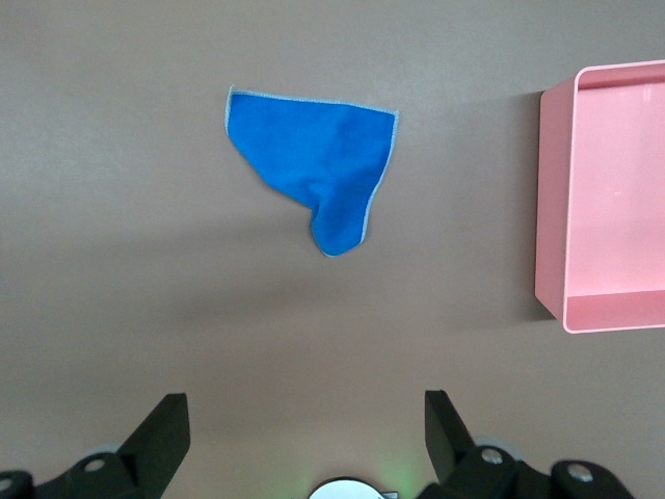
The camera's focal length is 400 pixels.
Input: Still short of the cloth near [312, 167] after the jaws advance 20 cm straight ahead? Answer yes or no.
Output: yes
Input: Tell me the up/down offset of the cloth near [312, 167] relative to the end effector's line of sight in the wrist image. I need it in cm.
Output: up by 12.9 cm
